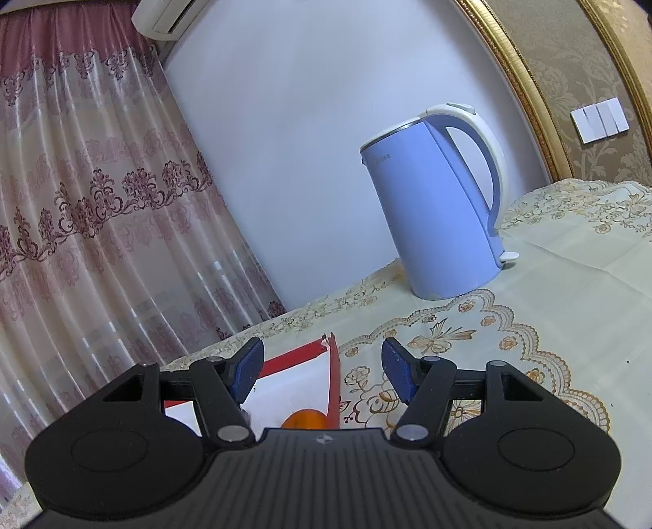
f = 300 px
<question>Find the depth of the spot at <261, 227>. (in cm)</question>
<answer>About 131.5 centimetres</answer>
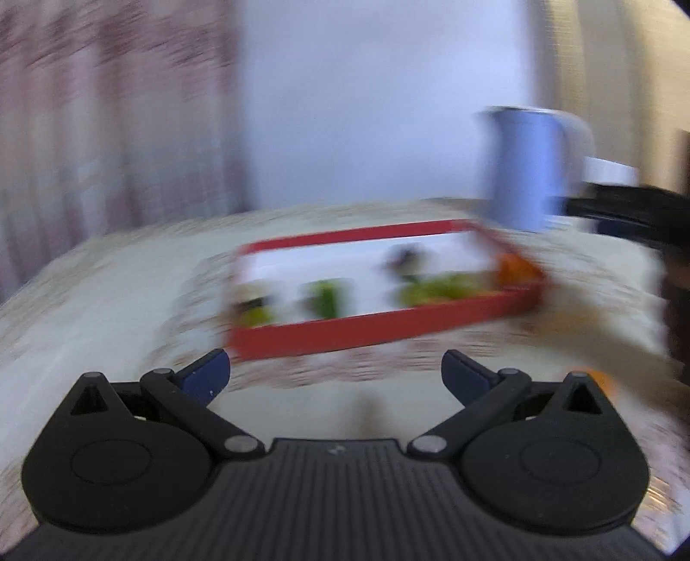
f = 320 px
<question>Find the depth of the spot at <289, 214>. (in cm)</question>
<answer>About 62.5 centimetres</answer>
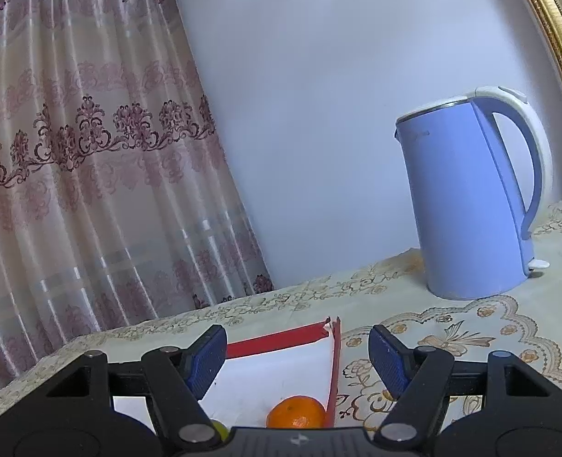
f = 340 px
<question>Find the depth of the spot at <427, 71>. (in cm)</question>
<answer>About 83.5 centimetres</answer>
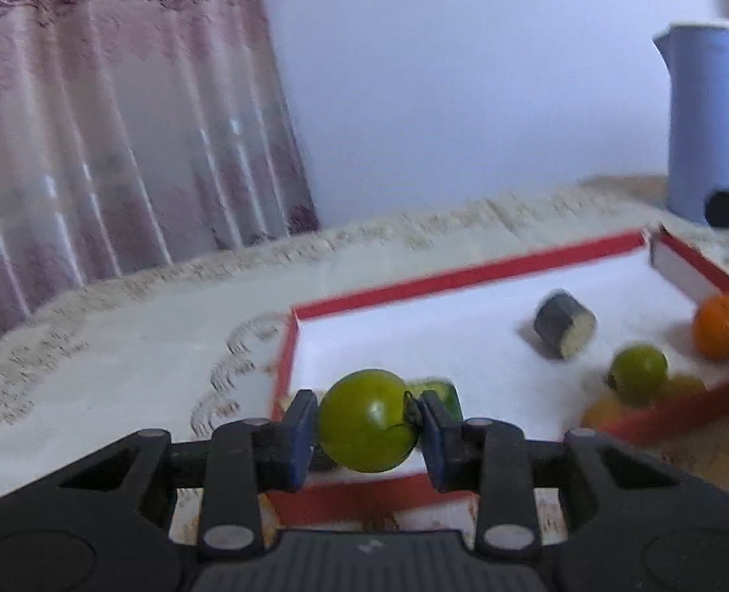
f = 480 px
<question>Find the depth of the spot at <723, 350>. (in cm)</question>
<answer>About 23.8 centimetres</answer>
